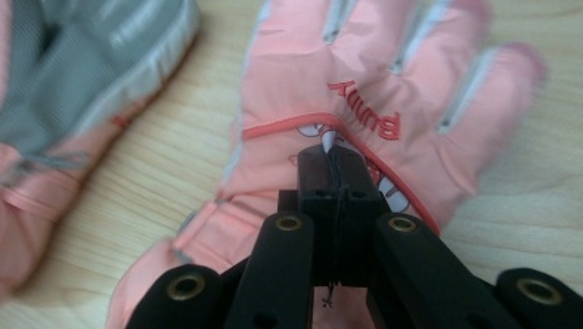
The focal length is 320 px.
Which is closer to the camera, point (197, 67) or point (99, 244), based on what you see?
point (99, 244)

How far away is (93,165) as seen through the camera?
0.180m

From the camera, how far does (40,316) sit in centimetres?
15.2

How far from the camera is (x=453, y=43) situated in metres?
0.133

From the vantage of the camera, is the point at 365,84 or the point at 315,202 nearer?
the point at 315,202

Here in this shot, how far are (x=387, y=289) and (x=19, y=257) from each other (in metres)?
0.165

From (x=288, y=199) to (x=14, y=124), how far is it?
0.473ft

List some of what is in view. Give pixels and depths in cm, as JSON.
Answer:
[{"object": "grey-palmed glove", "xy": [78, 77], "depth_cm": 16.4}, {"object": "fabric", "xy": [288, 161], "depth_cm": 11.8}]

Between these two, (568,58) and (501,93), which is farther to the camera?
(568,58)

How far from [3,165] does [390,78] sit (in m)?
0.174

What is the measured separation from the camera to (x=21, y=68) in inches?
6.38

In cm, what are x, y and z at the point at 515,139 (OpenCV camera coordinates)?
(10.4, -1.2, 14.7)

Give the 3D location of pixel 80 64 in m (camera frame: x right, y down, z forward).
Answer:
(-0.111, -0.053, 0.167)

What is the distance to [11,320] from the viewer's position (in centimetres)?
15.4

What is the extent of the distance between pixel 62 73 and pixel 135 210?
0.262 feet

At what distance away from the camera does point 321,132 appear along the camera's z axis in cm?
11.8

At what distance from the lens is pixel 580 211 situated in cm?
13.1

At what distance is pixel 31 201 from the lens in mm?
148
